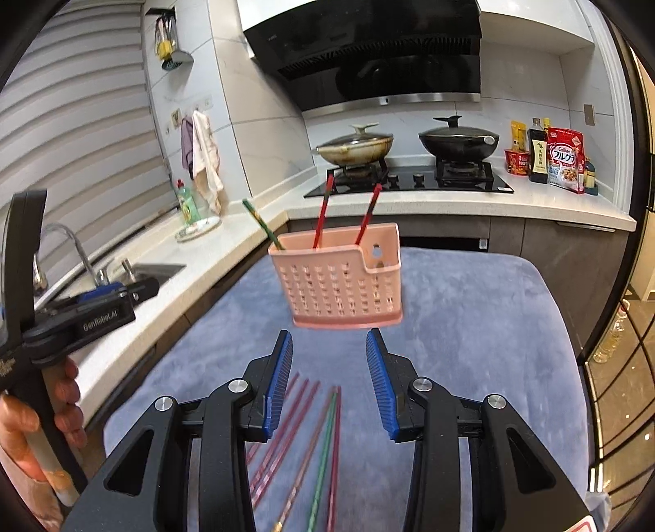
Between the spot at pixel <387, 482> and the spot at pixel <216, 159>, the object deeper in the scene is the spot at pixel <216, 159>.
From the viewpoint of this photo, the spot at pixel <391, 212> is 0.74 m away.
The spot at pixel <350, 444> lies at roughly 0.24 m from the camera.
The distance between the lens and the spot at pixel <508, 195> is 0.62 m.
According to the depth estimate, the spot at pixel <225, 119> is 0.74 m from the camera.
